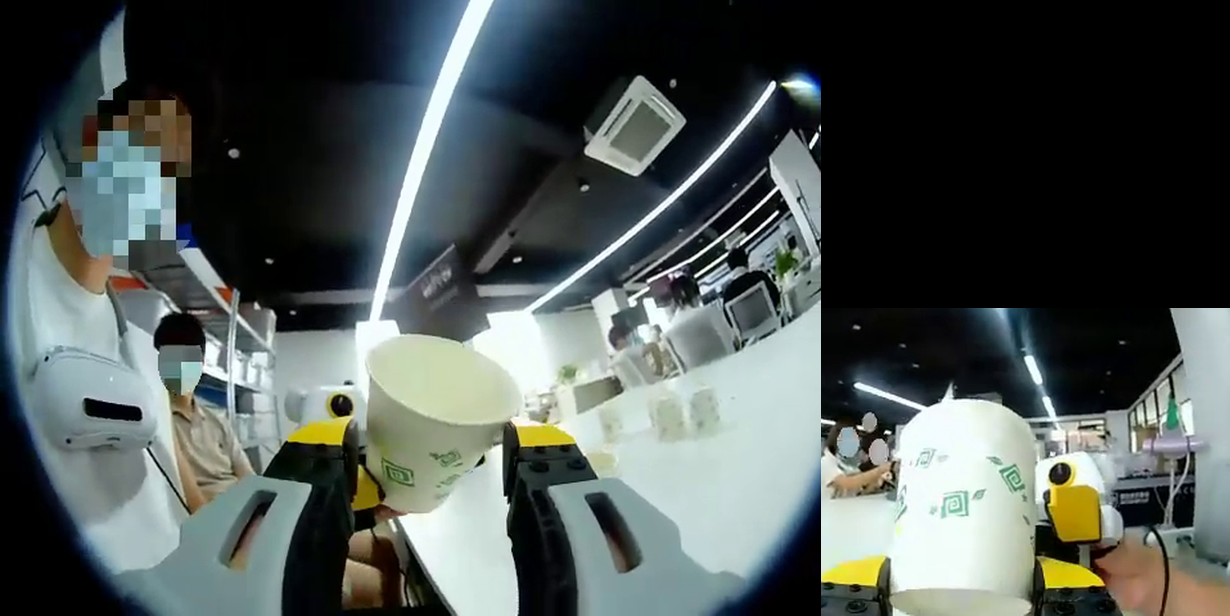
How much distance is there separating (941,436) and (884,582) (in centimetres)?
6.2

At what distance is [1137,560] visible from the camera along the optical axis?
23.4cm

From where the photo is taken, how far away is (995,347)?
371.2 cm

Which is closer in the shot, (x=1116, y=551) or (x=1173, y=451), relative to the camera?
(x=1116, y=551)

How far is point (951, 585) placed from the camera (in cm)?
8.5

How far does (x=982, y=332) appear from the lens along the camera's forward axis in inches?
130.07

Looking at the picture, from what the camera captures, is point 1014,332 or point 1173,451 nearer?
point 1173,451

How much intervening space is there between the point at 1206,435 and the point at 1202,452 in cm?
16.7

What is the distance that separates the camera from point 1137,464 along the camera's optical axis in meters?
2.84

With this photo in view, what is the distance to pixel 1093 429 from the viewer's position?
595.2 cm

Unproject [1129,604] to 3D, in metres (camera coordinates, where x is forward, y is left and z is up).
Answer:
(0.226, -0.101, -0.131)

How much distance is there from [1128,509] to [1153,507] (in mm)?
276

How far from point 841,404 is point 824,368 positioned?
3.954 ft

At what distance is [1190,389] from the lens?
2.47 metres

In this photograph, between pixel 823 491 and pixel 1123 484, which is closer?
pixel 823 491

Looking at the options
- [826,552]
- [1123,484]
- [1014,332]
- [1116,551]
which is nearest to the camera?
[1116,551]

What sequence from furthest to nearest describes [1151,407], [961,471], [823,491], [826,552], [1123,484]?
[1151,407], [1123,484], [823,491], [826,552], [961,471]

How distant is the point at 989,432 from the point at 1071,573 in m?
0.07

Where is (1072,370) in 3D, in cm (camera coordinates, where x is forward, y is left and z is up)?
(468.0, -84.8, 155.4)

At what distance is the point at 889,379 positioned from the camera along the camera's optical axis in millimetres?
4331

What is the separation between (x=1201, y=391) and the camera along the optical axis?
88.24 inches

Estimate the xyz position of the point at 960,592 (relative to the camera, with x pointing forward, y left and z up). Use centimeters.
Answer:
(8.7, 2.0, -4.5)

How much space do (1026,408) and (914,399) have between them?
227.4cm
